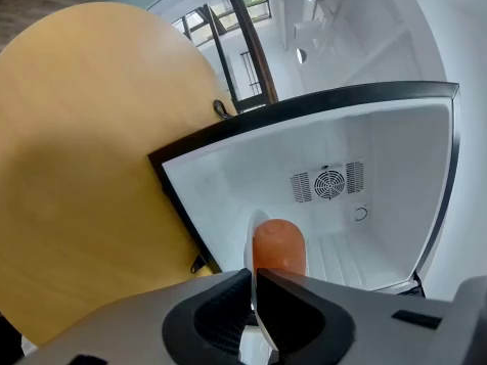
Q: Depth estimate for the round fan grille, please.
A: As far as I can tell, the round fan grille is 388 millimeters from the camera.
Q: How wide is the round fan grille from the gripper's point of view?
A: The breadth of the round fan grille is about 80 millimeters.
